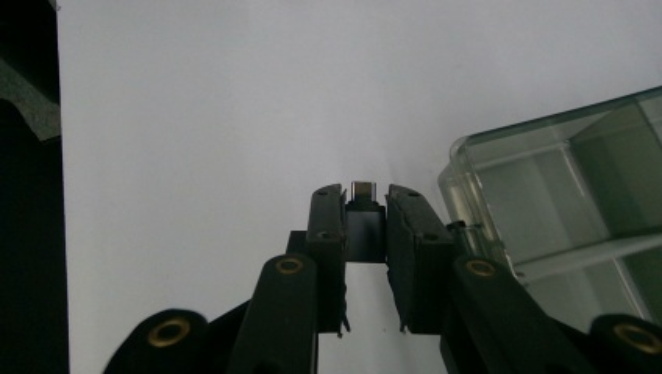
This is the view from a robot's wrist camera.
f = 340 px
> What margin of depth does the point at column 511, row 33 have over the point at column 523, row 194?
1.0 inches.
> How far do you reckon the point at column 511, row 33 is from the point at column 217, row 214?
6.9 inches.
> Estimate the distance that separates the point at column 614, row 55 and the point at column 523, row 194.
3.6 inches.
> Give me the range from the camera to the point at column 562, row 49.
6.8 inches.
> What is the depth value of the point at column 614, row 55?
6.7 inches.
